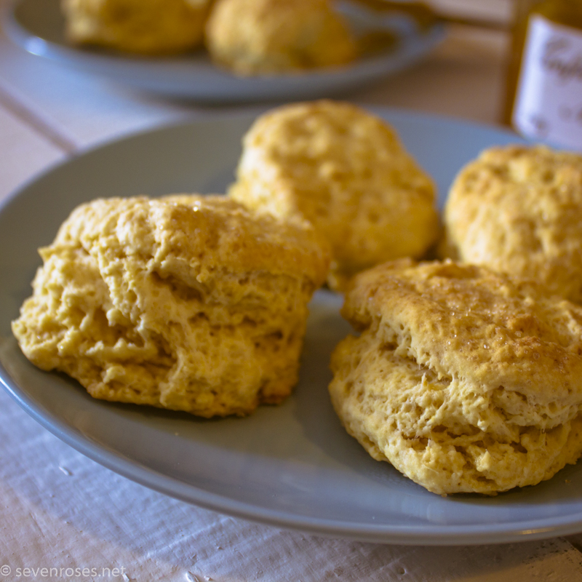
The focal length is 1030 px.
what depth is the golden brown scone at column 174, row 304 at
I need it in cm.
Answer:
22.4 centimeters
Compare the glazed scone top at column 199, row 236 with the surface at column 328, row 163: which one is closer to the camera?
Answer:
the glazed scone top at column 199, row 236
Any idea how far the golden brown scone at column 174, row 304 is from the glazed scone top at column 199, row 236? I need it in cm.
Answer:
1.6 centimeters
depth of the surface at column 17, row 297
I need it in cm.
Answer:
25.1 centimeters
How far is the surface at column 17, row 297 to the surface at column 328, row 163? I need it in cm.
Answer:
9.3 centimeters
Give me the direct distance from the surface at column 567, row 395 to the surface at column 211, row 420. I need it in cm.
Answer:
7.9 centimeters
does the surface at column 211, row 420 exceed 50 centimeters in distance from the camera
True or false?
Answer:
false
